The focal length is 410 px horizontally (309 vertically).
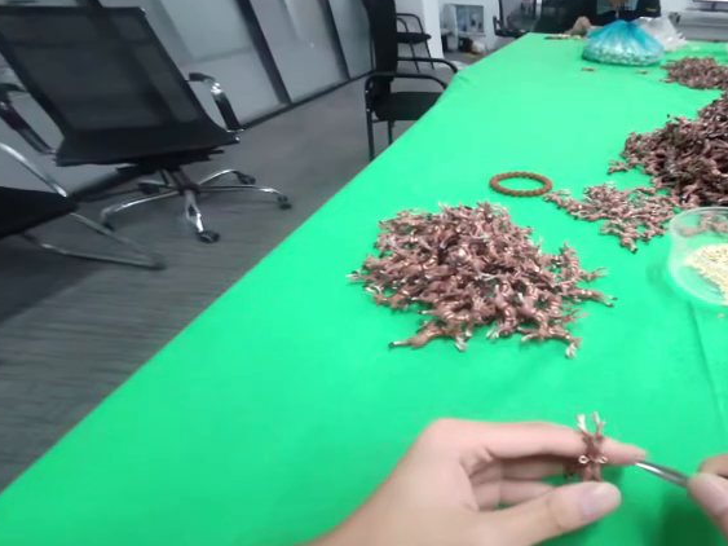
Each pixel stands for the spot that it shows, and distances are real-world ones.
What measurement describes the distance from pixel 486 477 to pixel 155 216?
6.986 feet

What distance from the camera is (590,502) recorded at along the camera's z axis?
0.145m

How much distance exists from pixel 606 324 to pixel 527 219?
0.210 metres

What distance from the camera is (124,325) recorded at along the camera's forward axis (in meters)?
1.590

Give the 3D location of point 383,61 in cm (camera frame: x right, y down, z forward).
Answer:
(11.3, -132.7, 208.9)

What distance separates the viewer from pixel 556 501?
14.8cm

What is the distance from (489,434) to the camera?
0.563 ft

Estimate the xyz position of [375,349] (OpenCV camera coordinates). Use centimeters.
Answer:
(1.1, 7.6, 32.3)

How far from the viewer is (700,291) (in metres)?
0.289

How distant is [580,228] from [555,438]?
1.086ft

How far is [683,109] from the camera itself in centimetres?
78.2

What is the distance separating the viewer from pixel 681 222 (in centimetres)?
37.8

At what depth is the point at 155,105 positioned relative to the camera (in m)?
2.395

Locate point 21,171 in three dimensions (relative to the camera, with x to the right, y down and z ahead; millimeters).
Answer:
(-808, -340, 1473)

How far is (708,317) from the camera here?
0.867ft

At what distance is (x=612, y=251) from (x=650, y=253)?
0.131 ft
